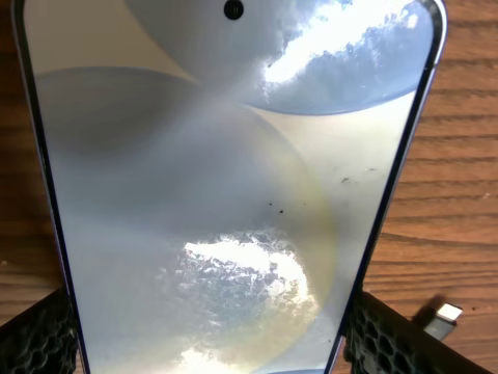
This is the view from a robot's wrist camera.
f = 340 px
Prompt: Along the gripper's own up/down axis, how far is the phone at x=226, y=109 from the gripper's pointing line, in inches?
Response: up by 2.3

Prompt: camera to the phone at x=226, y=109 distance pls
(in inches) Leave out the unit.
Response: 2.5

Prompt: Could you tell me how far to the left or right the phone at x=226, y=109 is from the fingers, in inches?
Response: right by 0.1

